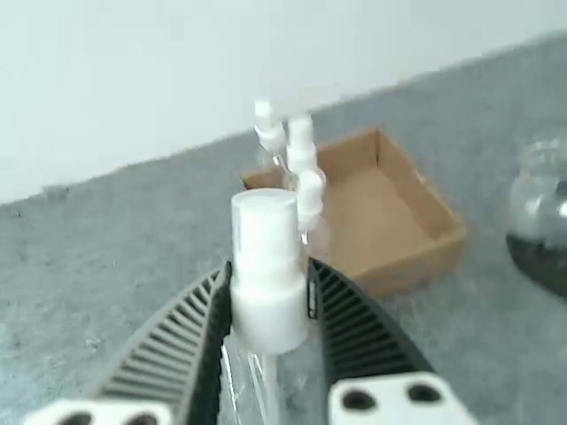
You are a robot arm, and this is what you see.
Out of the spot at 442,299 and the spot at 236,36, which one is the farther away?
the spot at 236,36
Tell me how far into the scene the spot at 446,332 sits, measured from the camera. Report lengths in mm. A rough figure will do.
346 mm
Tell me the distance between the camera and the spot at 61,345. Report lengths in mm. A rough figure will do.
390 mm
